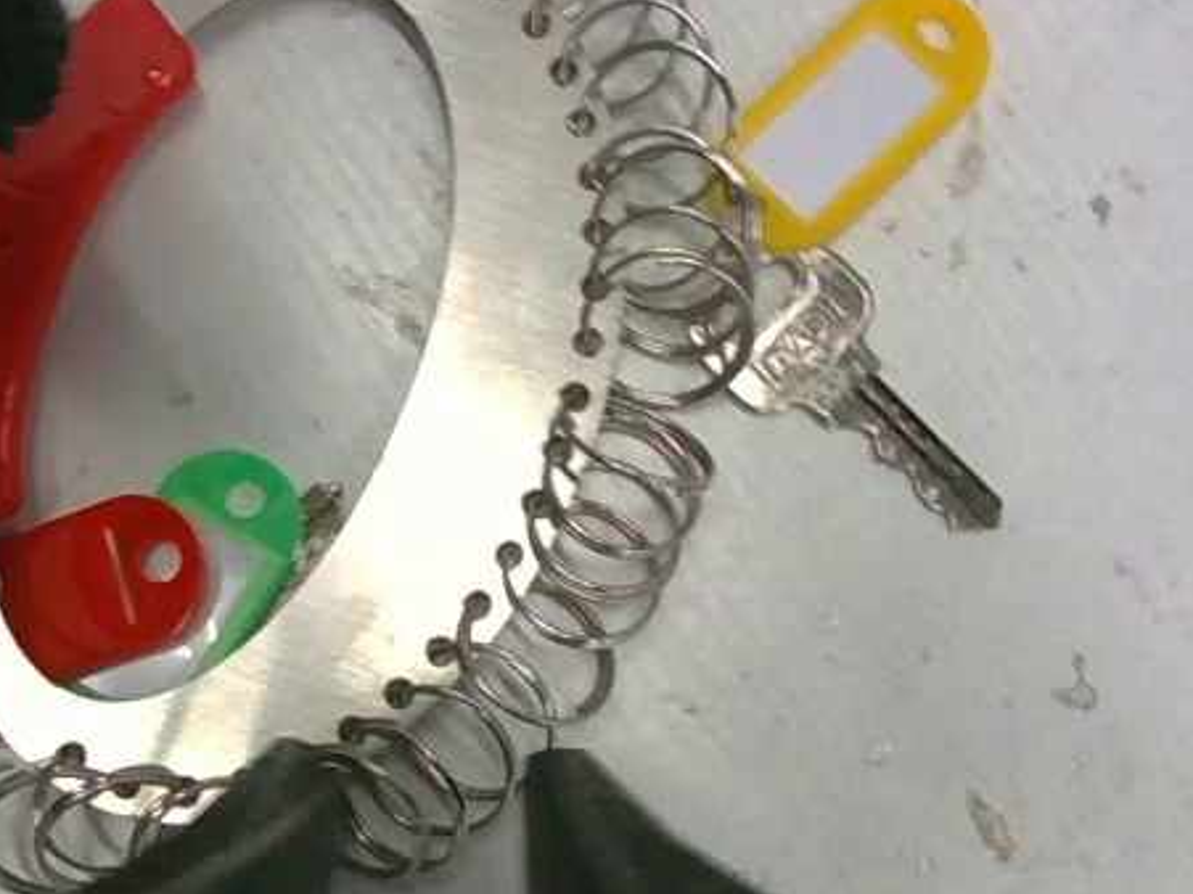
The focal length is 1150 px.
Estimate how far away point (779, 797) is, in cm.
16.4
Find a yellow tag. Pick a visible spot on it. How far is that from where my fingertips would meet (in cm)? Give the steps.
Where the fingertips would meet: pixel (425, 763), depth ≈ 14.9 cm
Yellow tag: pixel (882, 88), depth ≈ 16.8 cm
Ahead = object depth − fingertip depth = 16.8 − 14.9 = 1.9 cm
Right of the fingertips ≈ 6.7 cm
Down from the fingertips ≈ -9.7 cm
Total distance = √(ahead² + right² + down²) = √(1.9² + 6.7² + (-9.7)²) = 11.9 cm
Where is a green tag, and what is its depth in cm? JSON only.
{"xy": [228, 485], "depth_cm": 16.4}
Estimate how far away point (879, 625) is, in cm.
16.5
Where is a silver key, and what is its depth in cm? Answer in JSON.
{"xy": [810, 371], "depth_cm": 16.6}
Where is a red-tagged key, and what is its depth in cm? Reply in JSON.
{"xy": [104, 577], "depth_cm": 15.9}
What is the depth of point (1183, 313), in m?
0.17
